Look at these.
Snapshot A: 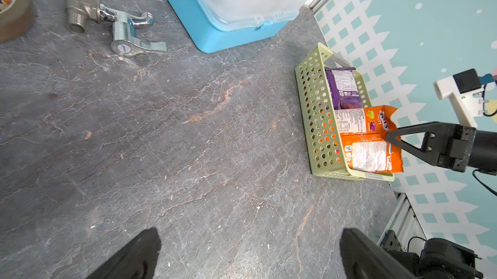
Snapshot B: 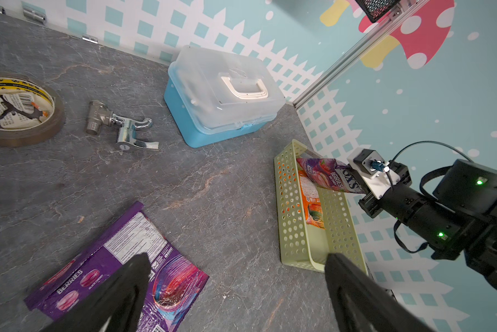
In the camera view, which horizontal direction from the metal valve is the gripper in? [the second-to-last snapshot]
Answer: right
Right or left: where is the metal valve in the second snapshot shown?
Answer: left
